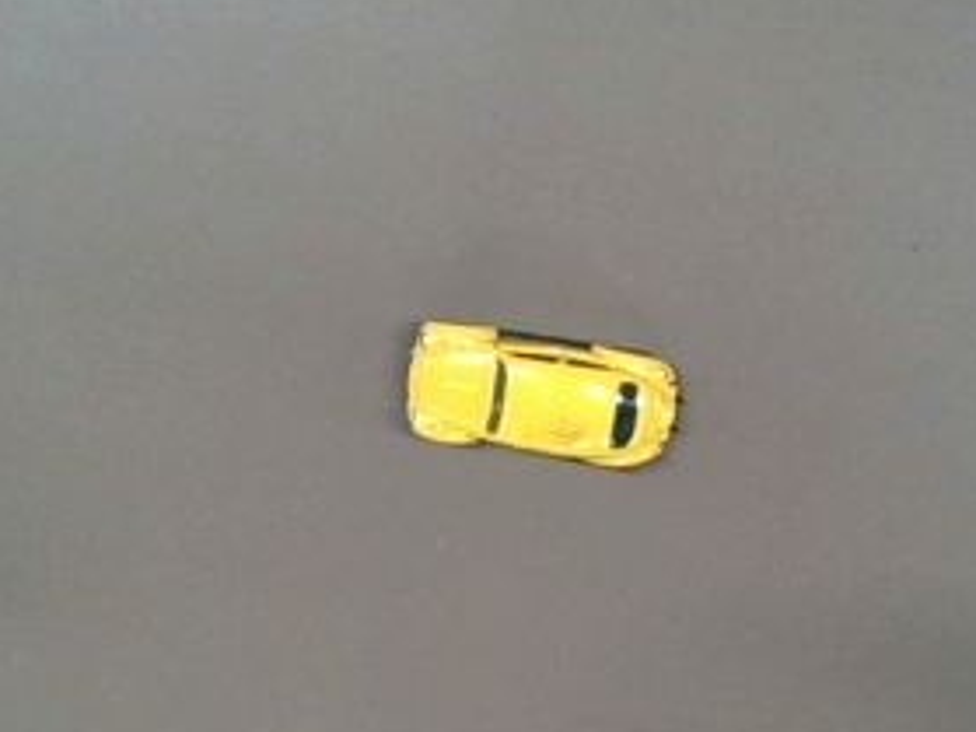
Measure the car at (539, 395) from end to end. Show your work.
Real size ≈ 10.4 cm
Edges: (411, 377), (678, 415)
Size in the image = √((678 - 411)² + (415 - 377)²) = 270 px
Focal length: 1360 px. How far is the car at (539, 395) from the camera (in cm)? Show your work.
Distance from the camera = focal length · real size / size in the image = 1360 · 10.4 / 270 = 52.4 cm
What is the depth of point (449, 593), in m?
0.57
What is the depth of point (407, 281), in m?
0.55
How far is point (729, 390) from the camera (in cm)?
54.5
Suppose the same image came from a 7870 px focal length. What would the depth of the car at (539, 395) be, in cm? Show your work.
Distance from the camera = focal length · real size / size in the image = 7870 · 10.4 / 270 = 303.1 cm
